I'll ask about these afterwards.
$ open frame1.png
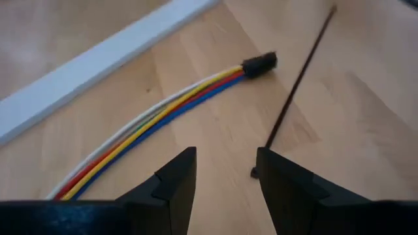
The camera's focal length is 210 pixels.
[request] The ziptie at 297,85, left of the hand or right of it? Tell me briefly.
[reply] The ziptie at 297,85? right.
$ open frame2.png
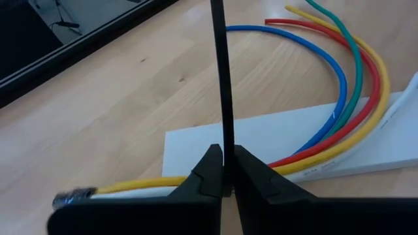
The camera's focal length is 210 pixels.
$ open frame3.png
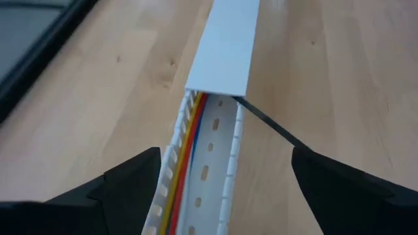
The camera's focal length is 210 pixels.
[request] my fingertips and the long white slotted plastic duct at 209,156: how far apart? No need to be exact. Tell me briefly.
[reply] About 8 cm from the long white slotted plastic duct at 209,156.
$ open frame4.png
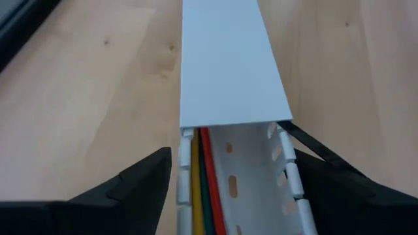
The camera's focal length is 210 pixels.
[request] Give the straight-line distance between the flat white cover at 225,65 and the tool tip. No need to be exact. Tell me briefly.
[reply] 5 cm, roughly.
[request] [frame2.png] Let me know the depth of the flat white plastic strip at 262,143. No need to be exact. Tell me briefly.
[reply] The camera is 15 cm from the flat white plastic strip at 262,143.
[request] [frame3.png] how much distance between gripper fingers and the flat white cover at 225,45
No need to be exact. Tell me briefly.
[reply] Around 12 cm to the flat white cover at 225,45.
